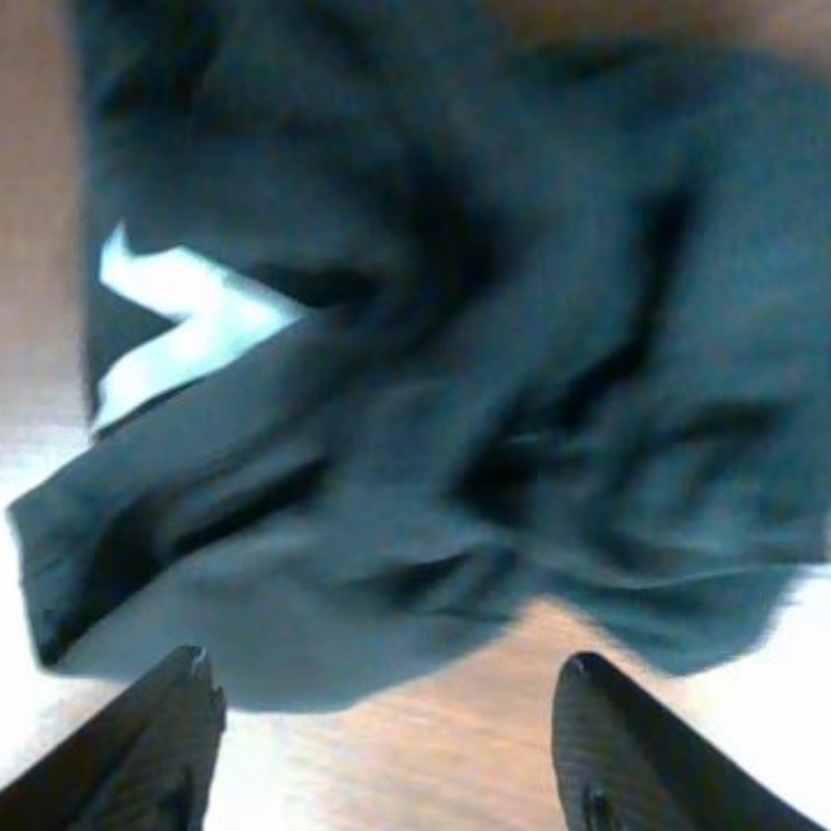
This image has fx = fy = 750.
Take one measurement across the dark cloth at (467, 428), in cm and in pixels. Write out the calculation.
Actual span ≈ 18.2 cm
Edge pixels: (438, 665), (514, 49)
Span in the image = √((514 - 438)² + (665 - 49)²) = 621 px
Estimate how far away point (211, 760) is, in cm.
9.6
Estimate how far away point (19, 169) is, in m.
0.277
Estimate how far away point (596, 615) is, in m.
0.218
